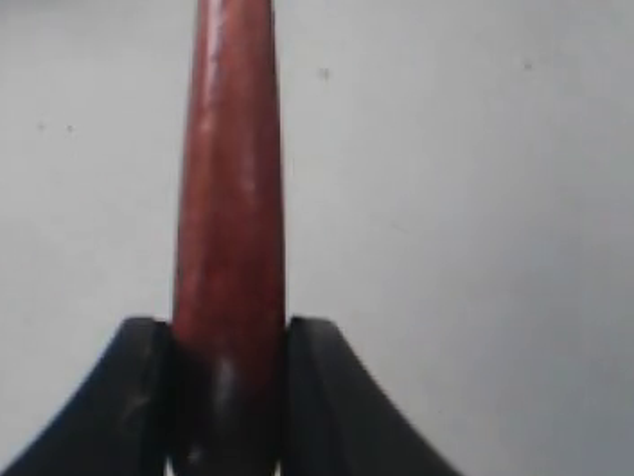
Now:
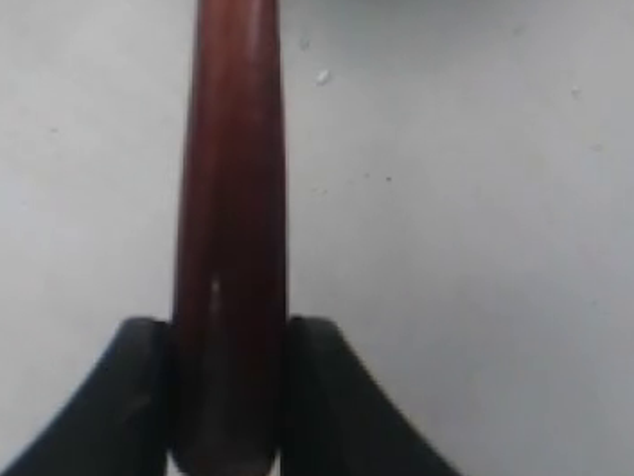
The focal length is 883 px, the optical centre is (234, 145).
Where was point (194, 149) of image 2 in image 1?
moved
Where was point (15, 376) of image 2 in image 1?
out of view
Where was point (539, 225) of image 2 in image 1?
hidden
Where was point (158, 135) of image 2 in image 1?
out of view
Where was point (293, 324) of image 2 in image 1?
on the gripper
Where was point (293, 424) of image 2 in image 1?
on the gripper
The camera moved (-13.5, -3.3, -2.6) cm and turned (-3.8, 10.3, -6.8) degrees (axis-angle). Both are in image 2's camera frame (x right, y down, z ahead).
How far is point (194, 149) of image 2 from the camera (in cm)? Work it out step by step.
Match in image 1: it moved, so can't triangulate
Depth ≈ 11.0 cm
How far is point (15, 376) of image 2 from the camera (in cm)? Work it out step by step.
Match in image 1: out of view, so can't triangulate
Depth ≈ 24.4 cm
